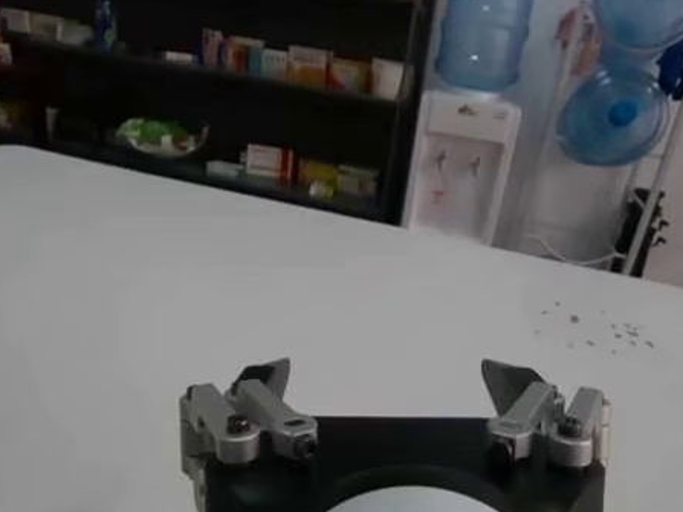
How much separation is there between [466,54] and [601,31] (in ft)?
1.21

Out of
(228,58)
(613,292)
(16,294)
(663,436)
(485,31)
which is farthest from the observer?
(228,58)

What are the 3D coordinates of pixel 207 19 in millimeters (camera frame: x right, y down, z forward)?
(-516, -911, 1934)

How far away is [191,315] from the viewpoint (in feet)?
1.40

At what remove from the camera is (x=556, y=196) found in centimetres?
181.7

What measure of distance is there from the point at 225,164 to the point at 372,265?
1.53m

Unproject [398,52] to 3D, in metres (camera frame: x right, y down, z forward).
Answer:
(0.205, -0.731, 1.783)

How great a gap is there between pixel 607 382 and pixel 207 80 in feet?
6.44

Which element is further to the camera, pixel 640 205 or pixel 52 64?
pixel 52 64

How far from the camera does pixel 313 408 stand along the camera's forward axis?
341mm

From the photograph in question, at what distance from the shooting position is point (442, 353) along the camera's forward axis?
1.358 ft

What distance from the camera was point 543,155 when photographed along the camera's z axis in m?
1.77

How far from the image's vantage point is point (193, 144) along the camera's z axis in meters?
2.05

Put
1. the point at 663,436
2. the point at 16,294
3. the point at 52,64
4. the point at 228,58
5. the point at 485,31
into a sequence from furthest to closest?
the point at 52,64, the point at 228,58, the point at 485,31, the point at 16,294, the point at 663,436

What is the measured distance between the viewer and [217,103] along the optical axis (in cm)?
204.2

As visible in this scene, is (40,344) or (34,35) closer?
(40,344)

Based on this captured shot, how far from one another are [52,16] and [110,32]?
0.40 m

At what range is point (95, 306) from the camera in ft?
1.40

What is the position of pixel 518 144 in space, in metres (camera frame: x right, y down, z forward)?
(0.645, -0.404, 1.783)

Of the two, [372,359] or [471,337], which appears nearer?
[372,359]

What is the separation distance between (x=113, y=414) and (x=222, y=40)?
1.86 metres

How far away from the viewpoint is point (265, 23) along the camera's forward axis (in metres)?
1.88

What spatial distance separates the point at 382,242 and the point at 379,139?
4.464ft
